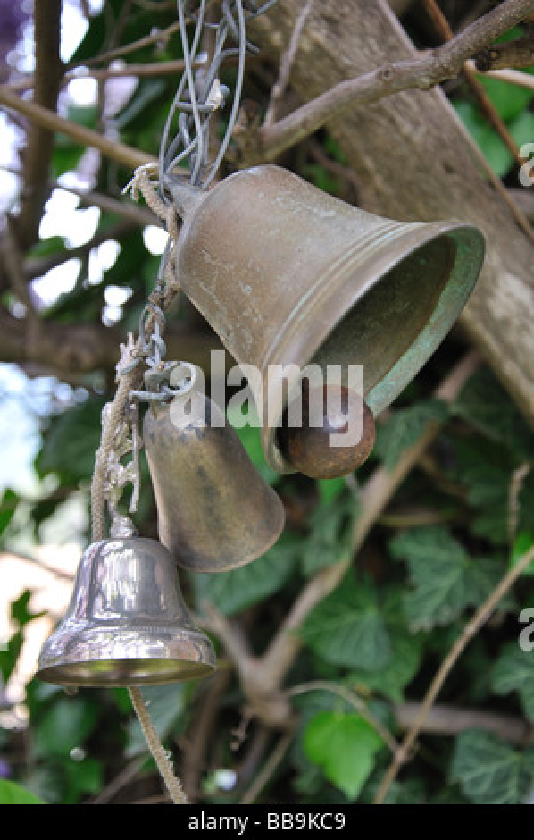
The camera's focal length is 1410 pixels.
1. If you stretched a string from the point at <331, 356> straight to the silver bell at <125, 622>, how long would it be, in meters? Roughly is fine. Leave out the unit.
0.11
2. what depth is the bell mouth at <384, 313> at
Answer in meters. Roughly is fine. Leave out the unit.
0.48
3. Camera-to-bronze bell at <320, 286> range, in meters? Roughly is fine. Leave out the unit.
0.42
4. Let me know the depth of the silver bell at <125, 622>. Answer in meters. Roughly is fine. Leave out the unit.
0.44
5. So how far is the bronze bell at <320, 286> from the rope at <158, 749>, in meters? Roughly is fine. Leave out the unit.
0.16
